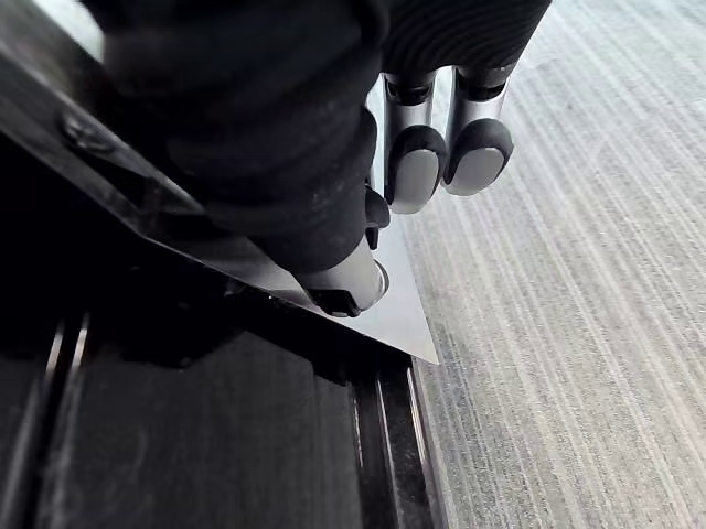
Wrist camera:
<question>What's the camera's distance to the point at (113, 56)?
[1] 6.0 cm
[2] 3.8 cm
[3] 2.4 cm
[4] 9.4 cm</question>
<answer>[2] 3.8 cm</answer>
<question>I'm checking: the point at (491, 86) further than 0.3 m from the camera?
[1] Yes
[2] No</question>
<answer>[2] No</answer>
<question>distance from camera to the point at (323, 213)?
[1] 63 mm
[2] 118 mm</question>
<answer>[1] 63 mm</answer>
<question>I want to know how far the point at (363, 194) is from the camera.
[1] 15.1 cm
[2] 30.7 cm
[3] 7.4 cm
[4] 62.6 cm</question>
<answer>[3] 7.4 cm</answer>
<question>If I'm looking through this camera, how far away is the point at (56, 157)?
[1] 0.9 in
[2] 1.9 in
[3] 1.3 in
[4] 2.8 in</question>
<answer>[4] 2.8 in</answer>
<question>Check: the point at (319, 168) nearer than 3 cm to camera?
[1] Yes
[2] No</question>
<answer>[2] No</answer>
